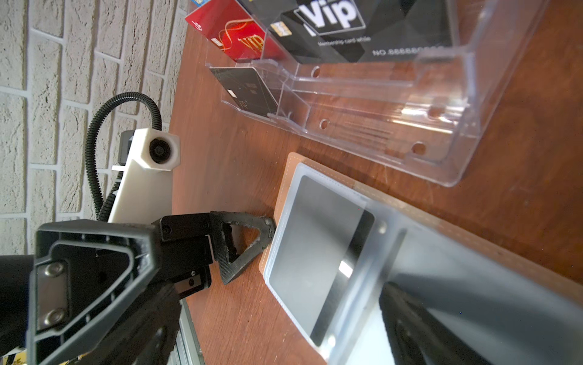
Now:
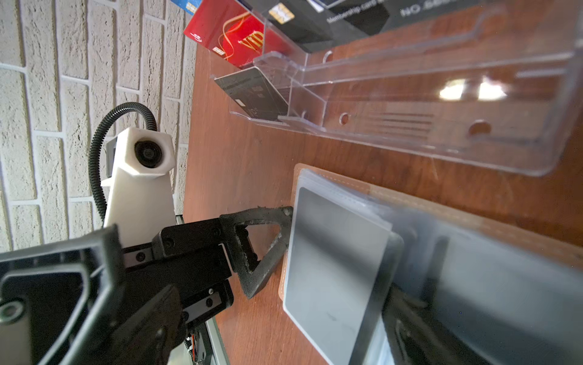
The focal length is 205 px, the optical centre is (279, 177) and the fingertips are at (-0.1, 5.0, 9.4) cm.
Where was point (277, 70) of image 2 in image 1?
[272, 73]
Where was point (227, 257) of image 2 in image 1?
[211, 246]
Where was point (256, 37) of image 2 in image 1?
[255, 39]
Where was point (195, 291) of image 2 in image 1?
[182, 272]
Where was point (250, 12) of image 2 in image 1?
[253, 20]
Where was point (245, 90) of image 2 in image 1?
[239, 84]
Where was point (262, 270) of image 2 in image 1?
[240, 263]
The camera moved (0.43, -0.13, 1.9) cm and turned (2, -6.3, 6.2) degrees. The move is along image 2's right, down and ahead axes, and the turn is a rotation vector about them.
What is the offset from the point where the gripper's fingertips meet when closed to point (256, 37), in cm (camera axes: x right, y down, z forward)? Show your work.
Same point in image 1: (255, 39)
Lens distortion: small
With the camera's turn undone = (255, 39) rotated by (-2, 6.3, -6.2) degrees = (264, 53)
Disparity in y = 53 - 37 = 16 px
Pixels from centre = 53 - 177 = -124 px
Depth = (focal length * move down - pixels from centre * move ahead) / disparity = (205 * (-0.13) - (-124) * 1.9) / 16 = (-26.65 - (-235.6)) / 16 = 208.95 / 16 = 13.1 cm
Right of the camera ~ -1.5 cm
Down from the camera ~ -8.4 cm
From the fingertips = (right, down, depth) - fingertips = (-1.5, -8.4, 13.1) - (-0.1, 5.0, 9.4) = (-1.4, -13.4, 3.7) cm
Is that point where the fingertips would close? no
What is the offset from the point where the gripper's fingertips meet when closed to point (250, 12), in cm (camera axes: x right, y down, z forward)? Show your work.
Same point in image 1: (253, 20)
Lens distortion: small
With the camera's turn undone = (253, 20) rotated by (-2, 6.3, -6.2) degrees = (260, 35)
Disparity in y = 35 - 12 = 23 px
Pixels from centre = 35 - 177 = -142 px
Depth = (focal length * move down - pixels from centre * move ahead) / disparity = (205 * (-0.13) - (-142) * 1.9) / 23 = (-26.65 - (-269.8)) / 23 = 243.15 / 23 = 10.6 cm
Right of the camera ~ -1.5 cm
Down from the camera ~ -8.0 cm
From the fingertips = (right, down, depth) - fingertips = (-1.5, -8.0, 10.6) - (-0.1, 5.0, 9.4) = (-1.4, -13.0, 1.2) cm
Is that point where the fingertips would close? no
